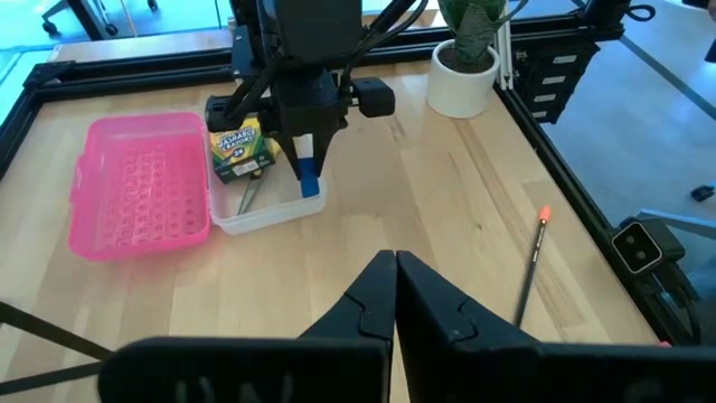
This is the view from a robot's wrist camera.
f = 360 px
How close are the fingertips to the crayon box seen at (239, 151), distance-wise? I need it in inches. A rough figure will do. Tell me briefly.
From the end effector fingertips to the crayon box seen at (239, 151) it is 15 inches.
